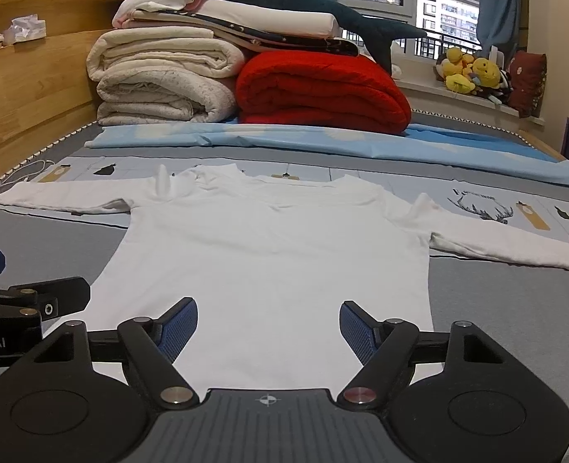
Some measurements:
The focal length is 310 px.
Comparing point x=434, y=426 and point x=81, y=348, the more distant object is point x=81, y=348.
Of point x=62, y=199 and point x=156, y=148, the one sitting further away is point x=156, y=148.
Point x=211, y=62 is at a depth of 0.901 meters.
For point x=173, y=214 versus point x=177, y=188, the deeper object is point x=177, y=188.
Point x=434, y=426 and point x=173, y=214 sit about 0.522 meters from each other.
